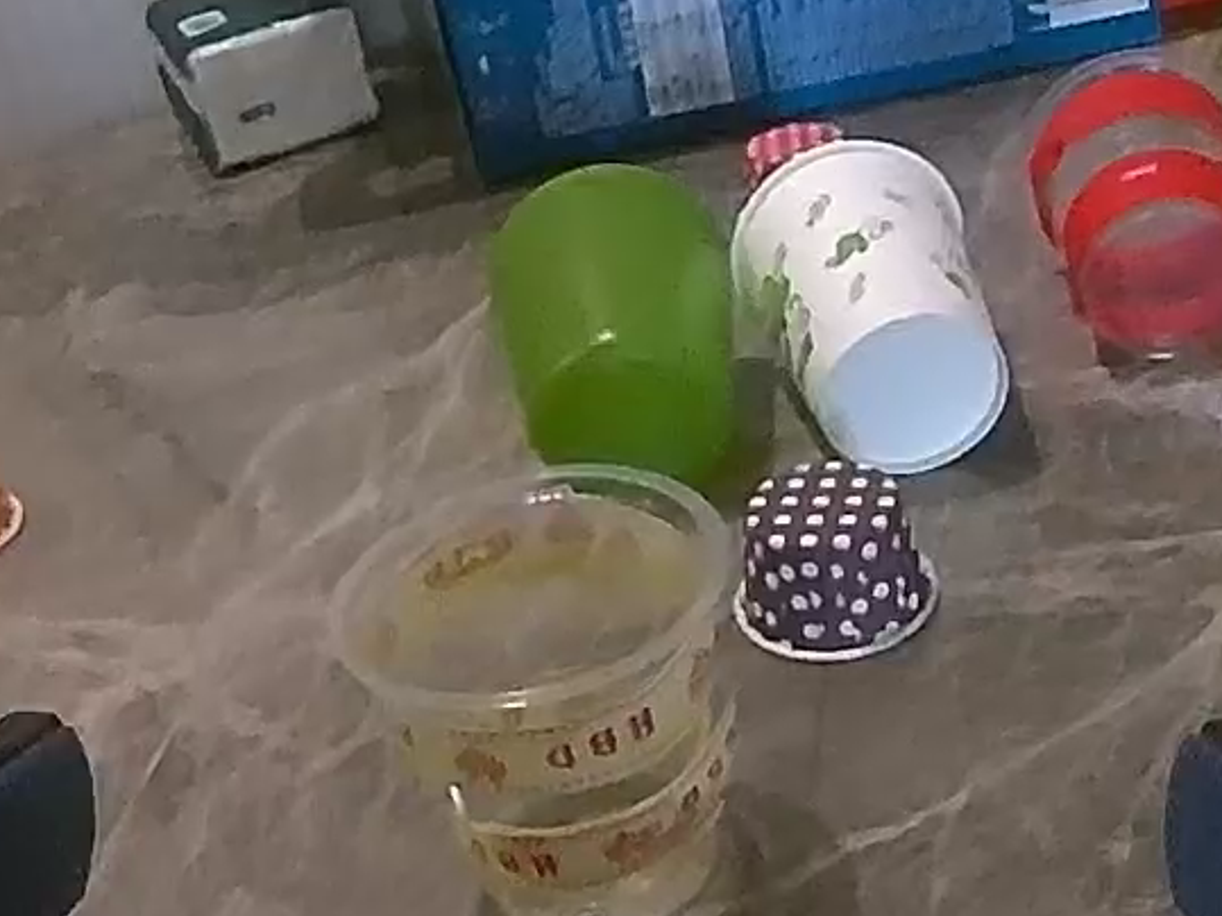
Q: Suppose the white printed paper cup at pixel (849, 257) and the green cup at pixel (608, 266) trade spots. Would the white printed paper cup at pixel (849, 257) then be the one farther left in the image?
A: Yes
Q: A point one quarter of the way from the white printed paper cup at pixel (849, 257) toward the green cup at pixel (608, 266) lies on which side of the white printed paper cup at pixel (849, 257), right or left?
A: Left
